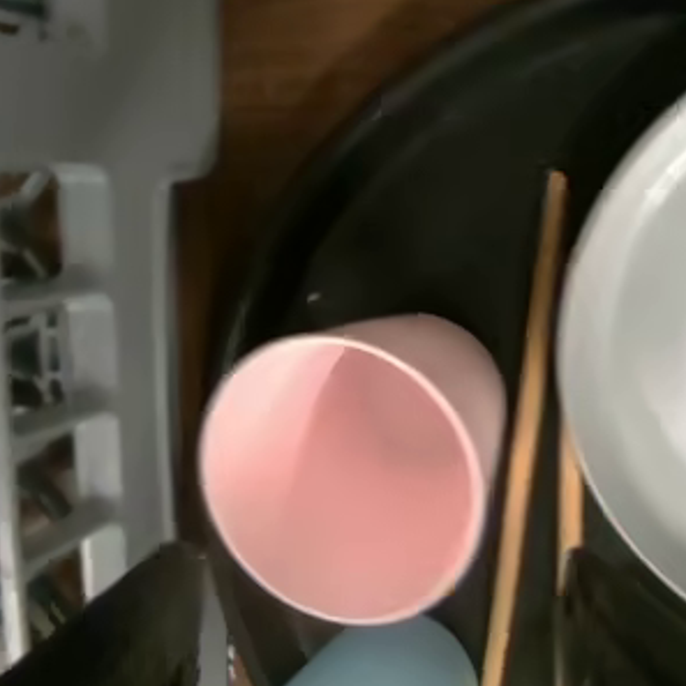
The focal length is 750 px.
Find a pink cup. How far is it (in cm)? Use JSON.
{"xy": [352, 433], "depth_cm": 25.6}
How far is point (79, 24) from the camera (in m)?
0.218
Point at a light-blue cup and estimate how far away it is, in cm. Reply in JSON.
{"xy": [389, 677], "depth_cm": 24.0}
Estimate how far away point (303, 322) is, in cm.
27.8
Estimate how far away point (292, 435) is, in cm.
23.2
